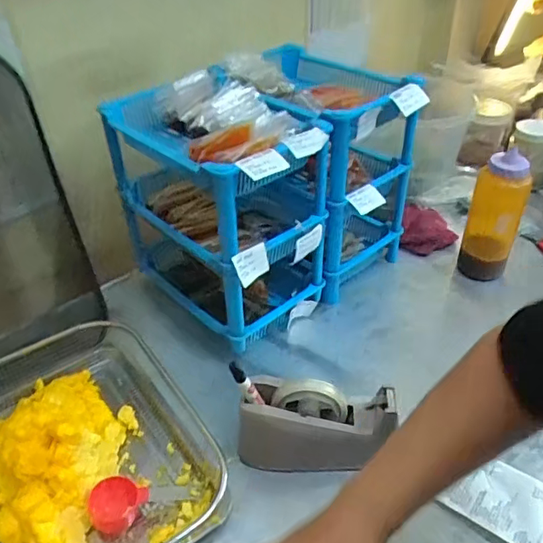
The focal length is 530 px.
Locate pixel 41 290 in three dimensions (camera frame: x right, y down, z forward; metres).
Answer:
(-0.454, 0.037, 1.041)

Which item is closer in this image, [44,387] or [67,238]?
[44,387]

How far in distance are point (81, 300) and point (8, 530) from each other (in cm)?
48.7

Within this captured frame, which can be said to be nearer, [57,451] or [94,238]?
[57,451]

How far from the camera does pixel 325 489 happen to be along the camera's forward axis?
2.219 feet

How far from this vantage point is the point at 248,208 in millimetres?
789

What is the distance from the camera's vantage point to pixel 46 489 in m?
0.594

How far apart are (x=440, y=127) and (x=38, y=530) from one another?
2.978 ft

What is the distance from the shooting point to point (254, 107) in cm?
75.0

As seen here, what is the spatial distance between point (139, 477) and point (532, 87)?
136.9 cm

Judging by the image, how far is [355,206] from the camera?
81.5 cm

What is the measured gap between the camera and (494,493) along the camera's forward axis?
1.998 feet

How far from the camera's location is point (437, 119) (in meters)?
0.963

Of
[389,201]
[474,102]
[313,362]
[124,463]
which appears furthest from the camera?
[474,102]

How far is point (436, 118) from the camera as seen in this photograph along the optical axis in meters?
0.960

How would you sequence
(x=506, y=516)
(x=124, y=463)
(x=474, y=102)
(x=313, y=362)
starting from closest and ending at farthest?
1. (x=506, y=516)
2. (x=124, y=463)
3. (x=313, y=362)
4. (x=474, y=102)

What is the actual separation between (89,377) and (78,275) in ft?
0.980

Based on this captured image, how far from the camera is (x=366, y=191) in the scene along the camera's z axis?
0.801 metres

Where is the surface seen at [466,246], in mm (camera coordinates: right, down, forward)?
(350, -46, 947)

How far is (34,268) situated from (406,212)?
2.381 feet

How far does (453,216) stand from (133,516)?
827 millimetres

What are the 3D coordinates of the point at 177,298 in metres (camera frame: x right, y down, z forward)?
(-0.164, 0.046, 0.915)
